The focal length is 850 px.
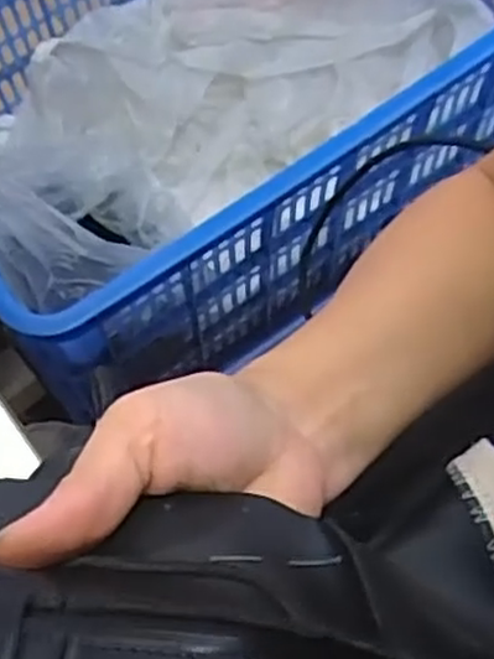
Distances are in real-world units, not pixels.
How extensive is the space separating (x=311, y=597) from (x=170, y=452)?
0.172 ft

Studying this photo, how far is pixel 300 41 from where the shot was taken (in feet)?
3.138

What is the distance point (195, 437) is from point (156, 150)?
2.497ft

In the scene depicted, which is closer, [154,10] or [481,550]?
[481,550]

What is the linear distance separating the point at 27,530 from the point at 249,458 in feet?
0.223

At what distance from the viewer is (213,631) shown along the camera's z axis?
0.190 meters

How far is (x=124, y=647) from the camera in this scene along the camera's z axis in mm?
177

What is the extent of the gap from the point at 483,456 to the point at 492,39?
1.441 feet

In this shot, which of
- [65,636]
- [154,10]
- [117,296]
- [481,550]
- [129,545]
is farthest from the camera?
[154,10]

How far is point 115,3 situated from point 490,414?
67.7 centimetres

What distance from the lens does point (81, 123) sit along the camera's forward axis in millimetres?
928

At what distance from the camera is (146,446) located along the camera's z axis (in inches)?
8.92

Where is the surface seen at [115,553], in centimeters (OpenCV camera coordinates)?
(-3.4, 5.8, 21.5)

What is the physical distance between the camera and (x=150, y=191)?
2.503 ft

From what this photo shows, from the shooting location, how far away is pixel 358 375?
0.977 ft

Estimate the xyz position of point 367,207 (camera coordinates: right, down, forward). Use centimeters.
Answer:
(11.4, -11.6, 82.4)

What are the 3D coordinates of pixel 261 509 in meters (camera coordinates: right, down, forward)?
(0.004, 0.049, 0.232)

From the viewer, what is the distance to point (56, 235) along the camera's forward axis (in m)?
0.618

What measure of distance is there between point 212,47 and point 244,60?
39mm

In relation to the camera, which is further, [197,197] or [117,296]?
[197,197]

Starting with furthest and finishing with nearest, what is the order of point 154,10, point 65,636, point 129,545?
point 154,10 > point 129,545 > point 65,636

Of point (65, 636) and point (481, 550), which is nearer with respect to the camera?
point (65, 636)

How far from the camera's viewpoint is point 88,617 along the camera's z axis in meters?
0.183
